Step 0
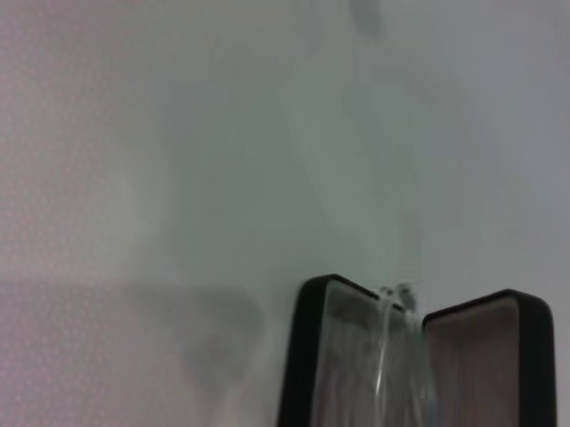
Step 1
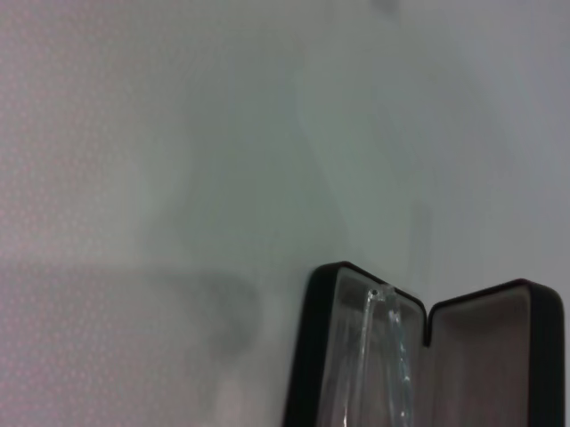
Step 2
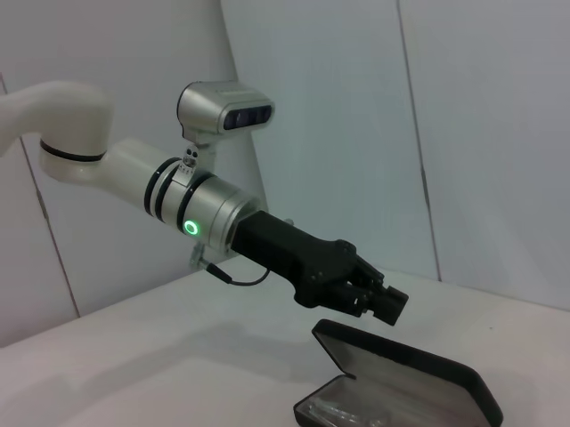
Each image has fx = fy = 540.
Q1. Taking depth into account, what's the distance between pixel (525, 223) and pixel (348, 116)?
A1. 277 mm.

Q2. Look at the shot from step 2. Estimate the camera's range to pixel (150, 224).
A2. 902 mm.

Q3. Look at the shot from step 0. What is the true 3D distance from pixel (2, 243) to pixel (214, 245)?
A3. 66 mm.

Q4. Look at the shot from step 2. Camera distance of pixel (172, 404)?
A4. 558 mm.

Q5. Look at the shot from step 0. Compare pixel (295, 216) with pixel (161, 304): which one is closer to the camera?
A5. Pixel (161, 304).

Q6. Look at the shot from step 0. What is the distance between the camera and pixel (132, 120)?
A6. 176 mm.

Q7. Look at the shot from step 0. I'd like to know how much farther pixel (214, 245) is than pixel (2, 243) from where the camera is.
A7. 44 mm.

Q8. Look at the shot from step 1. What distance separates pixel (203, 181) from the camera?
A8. 180 mm.

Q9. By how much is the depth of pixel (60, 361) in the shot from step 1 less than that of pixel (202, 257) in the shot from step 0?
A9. 43 mm.

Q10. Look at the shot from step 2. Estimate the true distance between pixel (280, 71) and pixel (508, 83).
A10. 383 mm.

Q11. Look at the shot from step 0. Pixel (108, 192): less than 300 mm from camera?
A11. Yes.

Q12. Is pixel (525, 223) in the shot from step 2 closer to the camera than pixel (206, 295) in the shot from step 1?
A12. No.

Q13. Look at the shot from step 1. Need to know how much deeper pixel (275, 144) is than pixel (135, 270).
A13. 47 mm.

